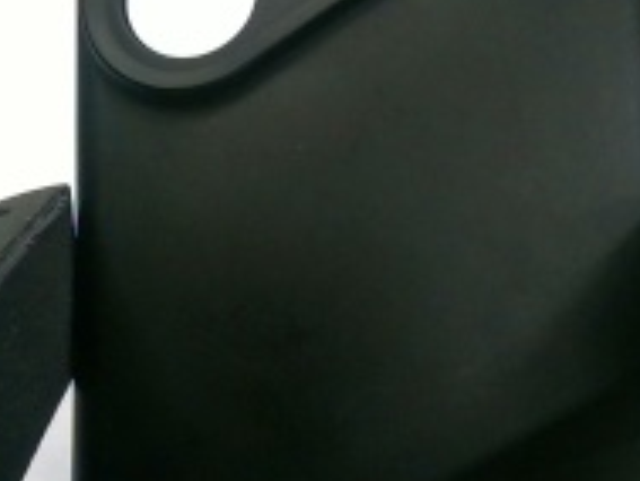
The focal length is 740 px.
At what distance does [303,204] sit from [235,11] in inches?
9.32

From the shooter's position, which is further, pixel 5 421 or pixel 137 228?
pixel 137 228

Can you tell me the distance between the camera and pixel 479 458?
0.305 feet

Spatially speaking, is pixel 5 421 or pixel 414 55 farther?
pixel 414 55

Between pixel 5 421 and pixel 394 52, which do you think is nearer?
pixel 5 421

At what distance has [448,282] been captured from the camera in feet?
0.31

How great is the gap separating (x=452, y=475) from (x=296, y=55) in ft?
0.19

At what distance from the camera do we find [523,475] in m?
0.09

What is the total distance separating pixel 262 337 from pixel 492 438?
1.23 inches

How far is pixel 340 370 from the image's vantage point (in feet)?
0.31

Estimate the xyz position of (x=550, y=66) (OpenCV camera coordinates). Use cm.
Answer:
(2.9, -2.2, 9.5)

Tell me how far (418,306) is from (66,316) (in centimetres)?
4.4

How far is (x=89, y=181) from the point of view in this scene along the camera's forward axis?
9.5cm

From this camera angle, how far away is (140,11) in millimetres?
300

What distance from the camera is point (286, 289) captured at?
94mm

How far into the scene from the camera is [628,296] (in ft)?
0.31

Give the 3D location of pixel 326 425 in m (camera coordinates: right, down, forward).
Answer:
(0.001, 0.023, 0.093)

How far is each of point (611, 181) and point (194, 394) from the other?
0.06 metres

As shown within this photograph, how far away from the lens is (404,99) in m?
0.10

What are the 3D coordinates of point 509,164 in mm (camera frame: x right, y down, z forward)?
(24, -10, 94)
